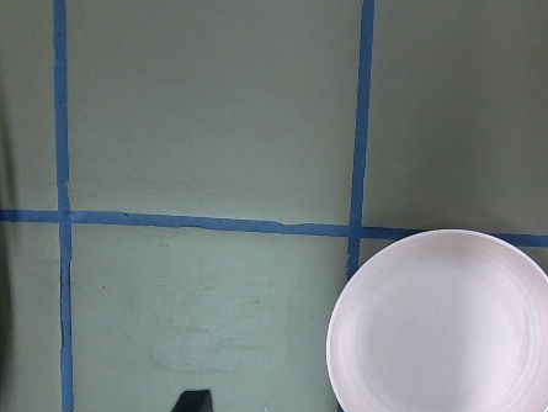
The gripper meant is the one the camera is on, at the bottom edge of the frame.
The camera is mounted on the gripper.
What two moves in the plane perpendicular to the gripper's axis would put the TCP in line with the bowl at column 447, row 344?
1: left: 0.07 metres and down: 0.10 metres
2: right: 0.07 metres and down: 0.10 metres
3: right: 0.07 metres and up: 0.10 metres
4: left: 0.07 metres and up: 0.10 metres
2
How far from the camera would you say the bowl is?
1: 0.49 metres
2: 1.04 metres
1
